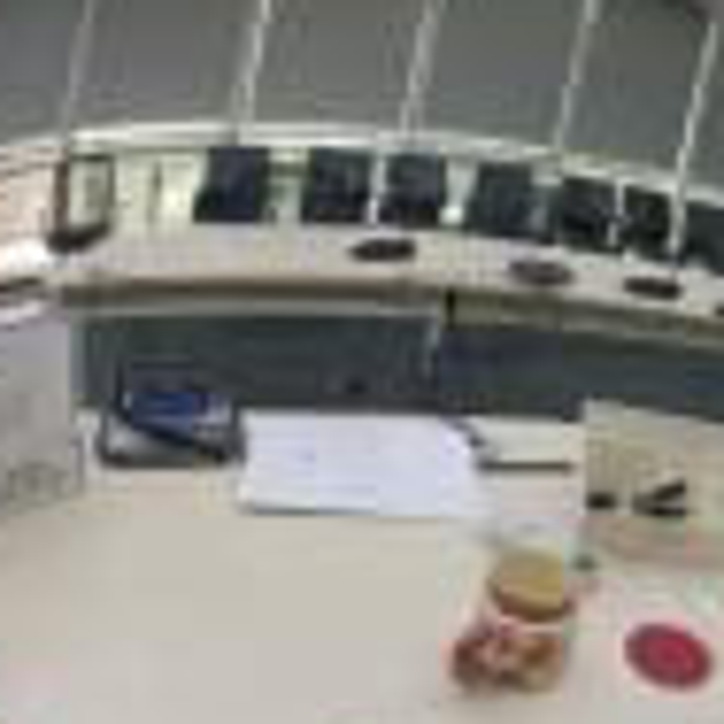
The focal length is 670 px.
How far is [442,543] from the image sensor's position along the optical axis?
0.719m

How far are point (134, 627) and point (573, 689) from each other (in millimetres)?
409

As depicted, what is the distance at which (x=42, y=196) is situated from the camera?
184.35 inches

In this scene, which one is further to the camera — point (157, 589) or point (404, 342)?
point (404, 342)

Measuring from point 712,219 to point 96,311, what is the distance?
577.1 cm

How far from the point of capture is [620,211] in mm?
5563

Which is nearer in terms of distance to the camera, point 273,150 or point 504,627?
point 504,627

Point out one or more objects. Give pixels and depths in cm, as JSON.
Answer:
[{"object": "small cup-like container", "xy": [527, 604], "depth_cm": 48.8}, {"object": "red round coaster", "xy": [673, 650], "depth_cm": 54.7}, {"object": "pale table", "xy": [242, 658], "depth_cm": 54.2}]

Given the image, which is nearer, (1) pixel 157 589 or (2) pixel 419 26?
(1) pixel 157 589

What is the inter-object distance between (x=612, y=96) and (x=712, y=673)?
19.426 ft

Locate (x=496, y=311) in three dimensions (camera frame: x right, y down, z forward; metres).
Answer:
(0.396, -0.155, 2.004)

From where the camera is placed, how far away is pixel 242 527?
73.3 centimetres

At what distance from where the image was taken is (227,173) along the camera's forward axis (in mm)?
4721

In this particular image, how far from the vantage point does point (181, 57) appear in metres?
4.652

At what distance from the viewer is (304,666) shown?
1.759 feet

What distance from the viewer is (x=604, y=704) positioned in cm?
48.7

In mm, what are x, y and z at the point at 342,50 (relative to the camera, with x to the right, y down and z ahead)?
(-322, -2482, 4947)

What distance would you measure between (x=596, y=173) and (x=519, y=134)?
83.6 centimetres
